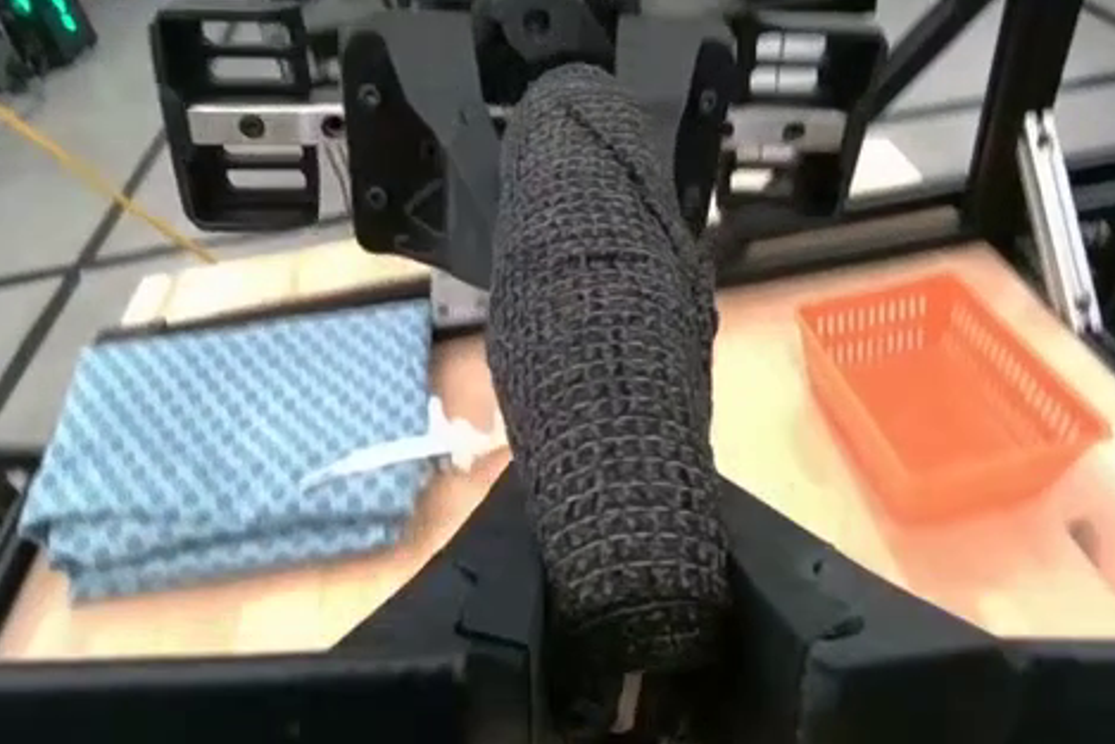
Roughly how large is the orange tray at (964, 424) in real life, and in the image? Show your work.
Real span: about 15.7 cm
Edge pixels: (870, 292), (1019, 497)
Apparent span = sqrt((1019 - 870)^2 + (497 - 292)^2) = 253 px
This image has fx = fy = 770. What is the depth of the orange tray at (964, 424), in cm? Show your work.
Distance = focal length * real span / apparent span = 770 * 15.7 / 253 = 47.8 cm
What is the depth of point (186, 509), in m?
0.482
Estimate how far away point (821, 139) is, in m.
0.215
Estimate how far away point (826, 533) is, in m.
0.445
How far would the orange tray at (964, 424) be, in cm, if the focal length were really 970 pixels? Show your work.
Distance = focal length * real span / apparent span = 970 * 15.7 / 253 = 60.2 cm
